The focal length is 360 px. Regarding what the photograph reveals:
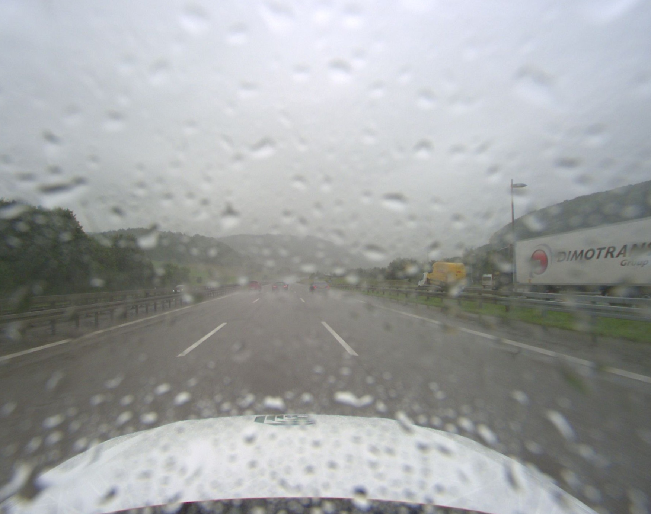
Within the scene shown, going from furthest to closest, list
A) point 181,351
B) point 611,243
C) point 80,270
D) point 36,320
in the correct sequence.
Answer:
1. point 80,270
2. point 611,243
3. point 36,320
4. point 181,351

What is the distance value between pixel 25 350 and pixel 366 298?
111 feet

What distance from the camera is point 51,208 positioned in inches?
1782

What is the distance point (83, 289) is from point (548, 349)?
189 ft

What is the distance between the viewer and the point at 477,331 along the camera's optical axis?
1056 cm

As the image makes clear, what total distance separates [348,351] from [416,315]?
836 cm

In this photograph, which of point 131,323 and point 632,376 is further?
point 131,323

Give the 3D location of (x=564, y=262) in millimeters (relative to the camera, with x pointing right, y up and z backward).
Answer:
(13042, -392, -22192)

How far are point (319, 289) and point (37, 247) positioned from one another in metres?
33.5

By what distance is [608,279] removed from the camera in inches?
764

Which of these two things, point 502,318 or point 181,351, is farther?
point 502,318

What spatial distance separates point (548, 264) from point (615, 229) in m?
4.67

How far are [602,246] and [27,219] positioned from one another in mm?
51824

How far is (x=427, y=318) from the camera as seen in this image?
45.9ft

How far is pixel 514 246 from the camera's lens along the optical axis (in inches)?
1050

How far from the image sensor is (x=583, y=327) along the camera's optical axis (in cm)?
1083

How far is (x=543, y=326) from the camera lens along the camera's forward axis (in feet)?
40.2

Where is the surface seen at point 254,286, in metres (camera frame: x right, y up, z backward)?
(-9.74, -3.92, -46.45)

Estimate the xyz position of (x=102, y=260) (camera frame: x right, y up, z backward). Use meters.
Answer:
(-39.00, -0.68, -58.02)

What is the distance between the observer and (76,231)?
4772 cm

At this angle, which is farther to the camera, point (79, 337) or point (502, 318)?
point (502, 318)

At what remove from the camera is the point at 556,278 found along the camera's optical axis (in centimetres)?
2280

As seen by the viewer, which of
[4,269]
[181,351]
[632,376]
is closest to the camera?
[632,376]
